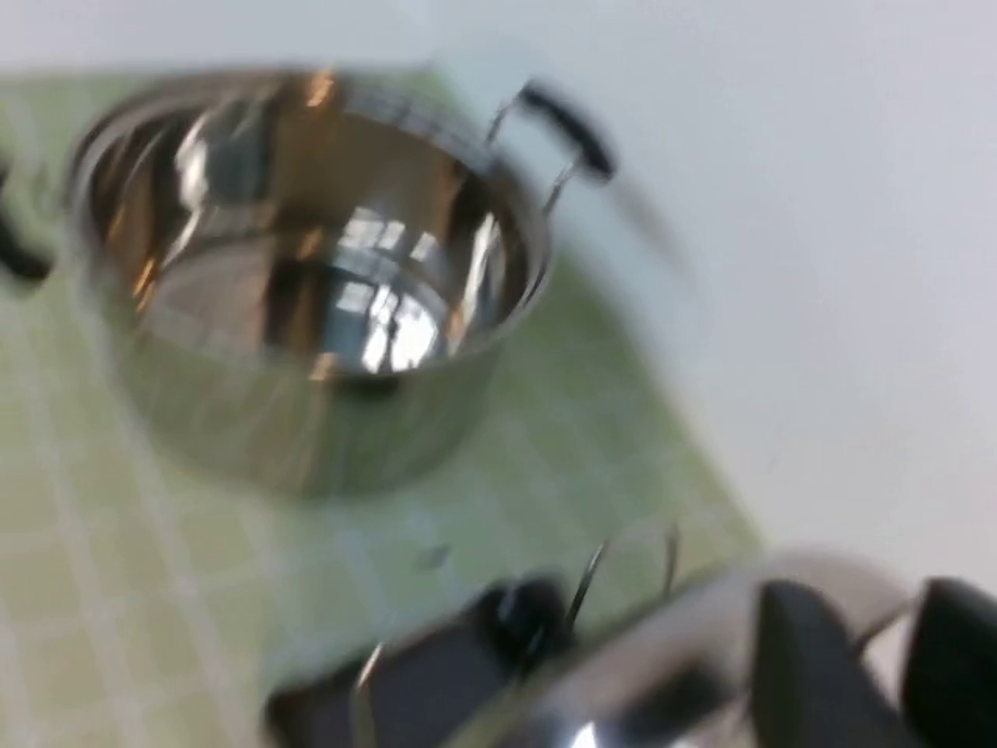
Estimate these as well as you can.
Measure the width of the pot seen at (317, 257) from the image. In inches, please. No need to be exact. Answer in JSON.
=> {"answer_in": 8}
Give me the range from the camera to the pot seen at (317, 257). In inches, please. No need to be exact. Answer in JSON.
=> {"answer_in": 24}
